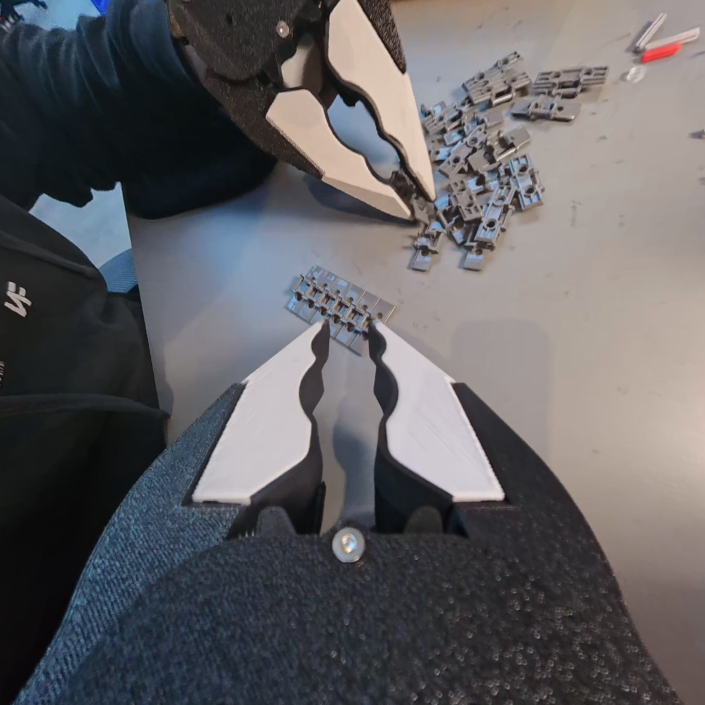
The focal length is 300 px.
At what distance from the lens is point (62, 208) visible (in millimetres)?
729

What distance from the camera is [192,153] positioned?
275mm

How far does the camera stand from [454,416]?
8.3 centimetres

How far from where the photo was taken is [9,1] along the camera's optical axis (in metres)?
2.988

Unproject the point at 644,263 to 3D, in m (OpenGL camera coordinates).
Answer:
(0.146, 0.045, -0.148)

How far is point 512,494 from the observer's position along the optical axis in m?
0.064

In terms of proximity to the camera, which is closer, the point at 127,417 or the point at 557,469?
the point at 557,469

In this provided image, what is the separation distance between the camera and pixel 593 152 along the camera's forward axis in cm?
17.1

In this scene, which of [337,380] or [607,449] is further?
[337,380]

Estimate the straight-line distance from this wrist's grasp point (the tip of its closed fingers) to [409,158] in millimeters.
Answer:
104

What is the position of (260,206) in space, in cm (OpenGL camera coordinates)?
(-8.0, 12.8, -25.9)

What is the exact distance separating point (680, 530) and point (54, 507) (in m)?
0.305

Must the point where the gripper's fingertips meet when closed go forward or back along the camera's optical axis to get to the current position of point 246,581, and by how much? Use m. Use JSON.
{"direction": "back", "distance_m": 0.106}

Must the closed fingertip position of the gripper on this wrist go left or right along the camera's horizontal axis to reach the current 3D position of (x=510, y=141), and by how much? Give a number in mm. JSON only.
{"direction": "right", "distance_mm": 98}

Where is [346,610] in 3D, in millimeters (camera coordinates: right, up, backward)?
(-1, -38, -44)

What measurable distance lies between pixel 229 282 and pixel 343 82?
158 mm

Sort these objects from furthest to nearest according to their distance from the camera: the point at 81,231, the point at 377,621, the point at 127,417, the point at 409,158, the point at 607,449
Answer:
the point at 81,231 → the point at 127,417 → the point at 409,158 → the point at 607,449 → the point at 377,621

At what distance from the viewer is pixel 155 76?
0.709 ft

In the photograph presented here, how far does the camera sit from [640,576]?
0.391 feet

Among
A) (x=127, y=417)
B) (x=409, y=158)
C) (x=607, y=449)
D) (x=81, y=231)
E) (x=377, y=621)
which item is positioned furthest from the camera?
(x=81, y=231)

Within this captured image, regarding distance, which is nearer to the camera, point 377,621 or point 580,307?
point 377,621

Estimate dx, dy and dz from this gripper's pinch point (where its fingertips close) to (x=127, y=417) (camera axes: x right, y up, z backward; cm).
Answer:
(-16.2, -6.1, -6.0)

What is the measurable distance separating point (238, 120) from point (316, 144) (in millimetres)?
43

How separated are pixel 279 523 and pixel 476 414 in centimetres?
5.7

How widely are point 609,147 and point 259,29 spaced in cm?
19.6

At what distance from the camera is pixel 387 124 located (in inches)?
6.40

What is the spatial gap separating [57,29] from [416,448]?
40.2 centimetres
